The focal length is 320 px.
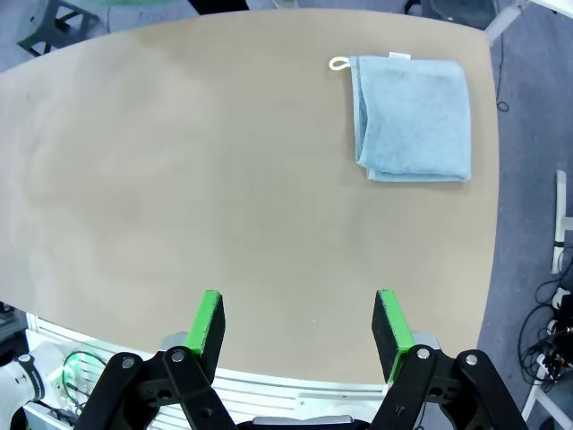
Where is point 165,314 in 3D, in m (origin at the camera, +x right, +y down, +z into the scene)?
(-0.208, 0.155, 0.508)

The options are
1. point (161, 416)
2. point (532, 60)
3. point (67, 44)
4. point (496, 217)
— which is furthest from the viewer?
point (67, 44)

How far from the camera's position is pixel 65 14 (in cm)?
132.9

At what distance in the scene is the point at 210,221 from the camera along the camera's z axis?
1.603 ft

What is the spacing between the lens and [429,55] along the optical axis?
1.423 feet

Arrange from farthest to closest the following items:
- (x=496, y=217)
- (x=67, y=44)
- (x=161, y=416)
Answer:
1. (x=67, y=44)
2. (x=161, y=416)
3. (x=496, y=217)

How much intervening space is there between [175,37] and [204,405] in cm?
58.0

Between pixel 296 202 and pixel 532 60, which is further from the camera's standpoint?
pixel 532 60

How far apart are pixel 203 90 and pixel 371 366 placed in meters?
0.514

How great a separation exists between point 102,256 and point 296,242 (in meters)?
0.353

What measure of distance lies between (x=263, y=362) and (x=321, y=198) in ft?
0.903

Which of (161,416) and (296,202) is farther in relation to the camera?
(161,416)

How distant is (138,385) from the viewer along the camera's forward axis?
3.53 inches

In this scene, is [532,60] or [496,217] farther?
[532,60]

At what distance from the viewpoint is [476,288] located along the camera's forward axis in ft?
1.443

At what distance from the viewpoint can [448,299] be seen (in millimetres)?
447

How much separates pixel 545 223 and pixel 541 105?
59.1 centimetres

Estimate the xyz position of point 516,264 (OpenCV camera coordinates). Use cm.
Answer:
(106.9, 19.6, 125.8)

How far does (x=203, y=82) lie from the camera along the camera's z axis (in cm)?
48.0

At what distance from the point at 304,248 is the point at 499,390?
1.313 feet

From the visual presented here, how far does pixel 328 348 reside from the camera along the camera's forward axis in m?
0.475

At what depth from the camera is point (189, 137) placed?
1.596 ft

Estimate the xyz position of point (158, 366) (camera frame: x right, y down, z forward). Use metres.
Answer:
(-0.044, 0.049, 0.097)
